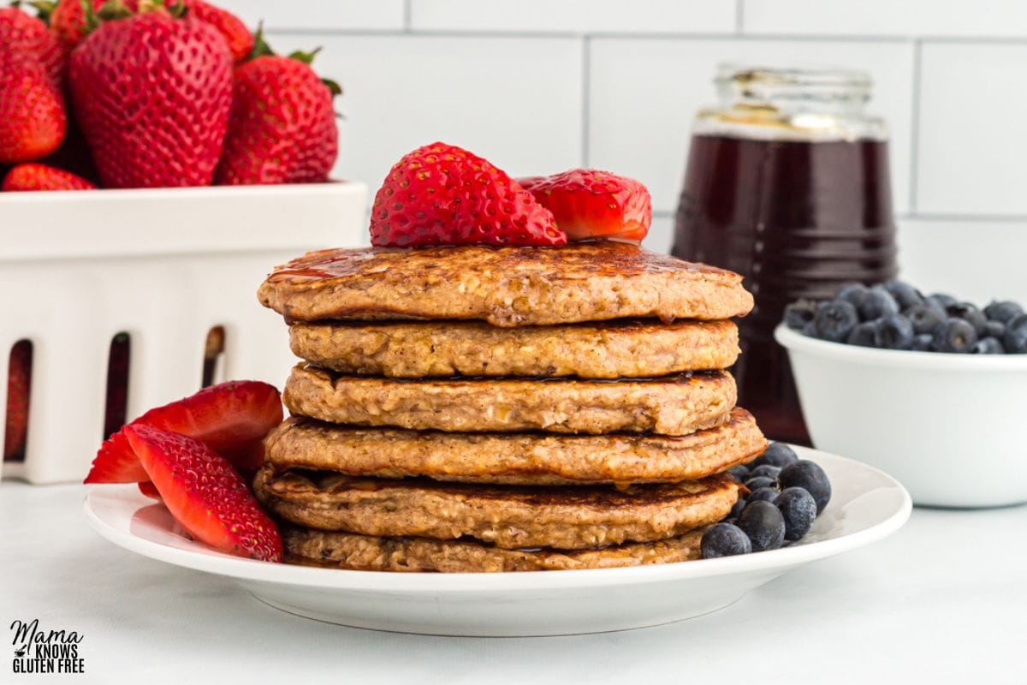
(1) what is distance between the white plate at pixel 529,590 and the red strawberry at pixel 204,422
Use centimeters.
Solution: approx 12.8cm
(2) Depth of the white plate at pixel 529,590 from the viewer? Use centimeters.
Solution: That's 44.7cm.
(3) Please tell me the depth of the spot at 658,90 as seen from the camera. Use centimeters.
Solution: Depth: 90.9cm.
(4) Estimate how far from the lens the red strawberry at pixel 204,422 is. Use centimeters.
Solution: Roughly 53.5cm from the viewpoint.
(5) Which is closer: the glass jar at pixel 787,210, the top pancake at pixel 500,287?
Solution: Should be the top pancake.
